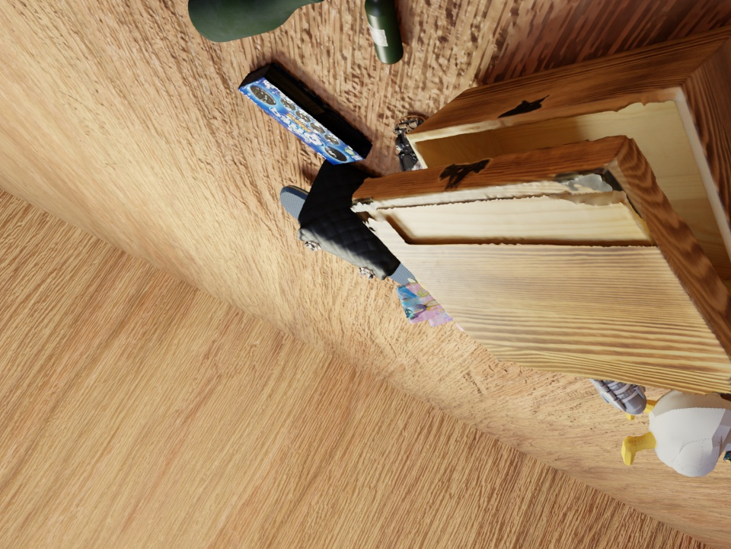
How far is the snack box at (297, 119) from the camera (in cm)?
82.8
